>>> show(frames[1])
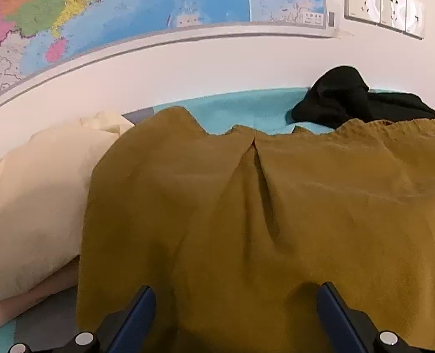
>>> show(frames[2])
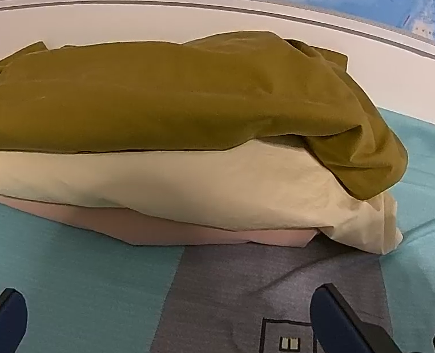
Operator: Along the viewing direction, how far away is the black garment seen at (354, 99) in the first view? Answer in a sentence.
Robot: It's 32.6 centimetres away.
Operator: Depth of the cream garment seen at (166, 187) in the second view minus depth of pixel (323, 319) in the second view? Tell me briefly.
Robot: Looks like 13.5 centimetres.
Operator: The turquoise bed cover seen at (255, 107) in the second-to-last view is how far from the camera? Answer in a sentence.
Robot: The depth is 38.4 centimetres.
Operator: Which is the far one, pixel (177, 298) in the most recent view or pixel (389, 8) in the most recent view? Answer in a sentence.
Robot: That would be pixel (389, 8) in the most recent view.
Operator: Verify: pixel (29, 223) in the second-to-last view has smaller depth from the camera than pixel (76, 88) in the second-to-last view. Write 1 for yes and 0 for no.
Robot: 1
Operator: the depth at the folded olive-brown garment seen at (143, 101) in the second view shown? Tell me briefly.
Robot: Close to 22.8 centimetres.
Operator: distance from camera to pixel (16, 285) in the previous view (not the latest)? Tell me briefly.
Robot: 13.2 centimetres.
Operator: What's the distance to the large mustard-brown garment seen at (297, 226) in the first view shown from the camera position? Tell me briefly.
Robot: Depth: 13.8 centimetres.
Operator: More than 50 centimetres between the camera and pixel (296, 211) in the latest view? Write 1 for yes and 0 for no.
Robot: 0
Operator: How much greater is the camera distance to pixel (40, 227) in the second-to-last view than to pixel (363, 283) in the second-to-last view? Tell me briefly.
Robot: About 3.7 centimetres further away.
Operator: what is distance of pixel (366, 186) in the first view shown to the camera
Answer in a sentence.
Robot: It's about 17.6 centimetres away.
